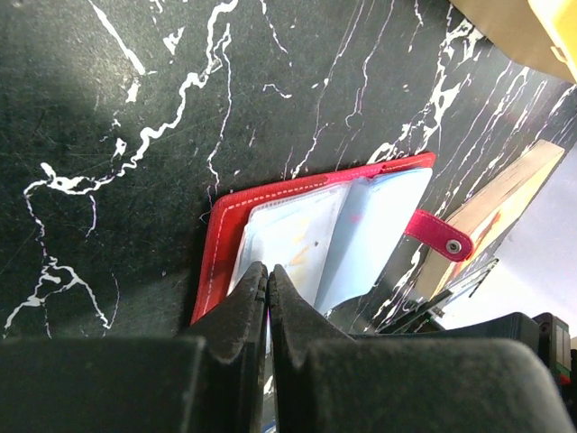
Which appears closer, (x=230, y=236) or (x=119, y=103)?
(x=119, y=103)

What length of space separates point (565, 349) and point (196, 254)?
153 millimetres

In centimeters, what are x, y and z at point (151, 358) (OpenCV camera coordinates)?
(-1.2, 1.2, 3.2)

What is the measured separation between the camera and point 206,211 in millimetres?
133

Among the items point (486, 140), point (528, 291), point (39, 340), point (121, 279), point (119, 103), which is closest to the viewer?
point (39, 340)

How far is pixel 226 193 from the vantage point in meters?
0.14

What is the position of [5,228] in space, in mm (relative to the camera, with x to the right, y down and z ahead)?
(-67, 3, 89)

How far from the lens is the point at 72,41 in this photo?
78mm

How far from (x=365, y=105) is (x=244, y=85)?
66 millimetres

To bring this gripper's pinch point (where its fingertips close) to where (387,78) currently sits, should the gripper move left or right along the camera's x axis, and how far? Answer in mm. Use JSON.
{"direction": "right", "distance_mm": 49}

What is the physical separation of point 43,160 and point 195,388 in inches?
3.07

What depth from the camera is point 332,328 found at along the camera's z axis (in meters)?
0.08

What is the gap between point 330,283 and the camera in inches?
8.56

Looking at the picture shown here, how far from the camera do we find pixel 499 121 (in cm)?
29.1

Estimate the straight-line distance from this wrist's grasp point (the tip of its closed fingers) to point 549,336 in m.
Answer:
0.12

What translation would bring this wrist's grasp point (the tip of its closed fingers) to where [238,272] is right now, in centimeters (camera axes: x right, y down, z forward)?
(-1.1, 0.3, 0.2)

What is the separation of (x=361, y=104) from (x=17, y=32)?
12.0cm

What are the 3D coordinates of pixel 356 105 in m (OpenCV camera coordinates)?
(0.027, -0.044, 0.157)

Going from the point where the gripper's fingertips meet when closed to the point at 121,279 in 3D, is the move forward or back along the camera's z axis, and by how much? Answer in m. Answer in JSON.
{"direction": "back", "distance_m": 0.025}

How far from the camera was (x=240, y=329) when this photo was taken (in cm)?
8.1

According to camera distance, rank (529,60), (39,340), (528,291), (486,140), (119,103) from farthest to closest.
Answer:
(528,291) → (486,140) → (529,60) → (119,103) → (39,340)

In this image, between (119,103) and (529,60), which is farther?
(529,60)

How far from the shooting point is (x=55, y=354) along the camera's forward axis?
32 millimetres

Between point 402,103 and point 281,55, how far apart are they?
83 mm

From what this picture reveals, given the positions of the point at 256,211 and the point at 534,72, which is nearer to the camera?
the point at 256,211

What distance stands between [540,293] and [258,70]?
0.72 m

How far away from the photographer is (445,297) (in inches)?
21.88
